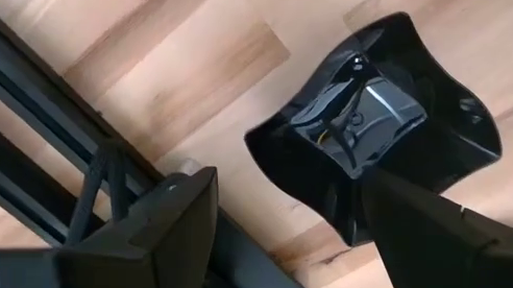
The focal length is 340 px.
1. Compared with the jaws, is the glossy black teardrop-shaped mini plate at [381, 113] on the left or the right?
right
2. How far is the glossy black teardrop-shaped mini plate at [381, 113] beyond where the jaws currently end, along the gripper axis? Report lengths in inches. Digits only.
2.7
